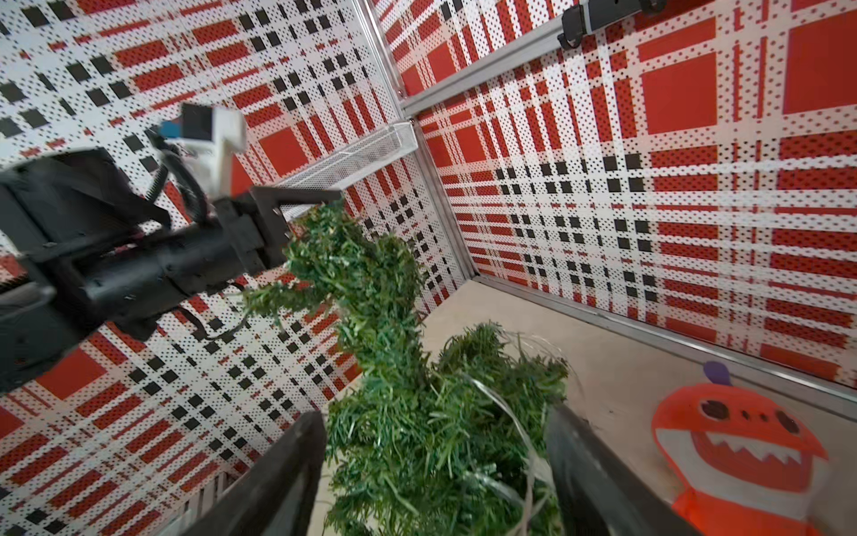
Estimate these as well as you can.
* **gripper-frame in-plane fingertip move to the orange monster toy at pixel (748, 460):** Right 284 mm, down 181 mm.
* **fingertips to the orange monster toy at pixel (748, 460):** 353 mm.
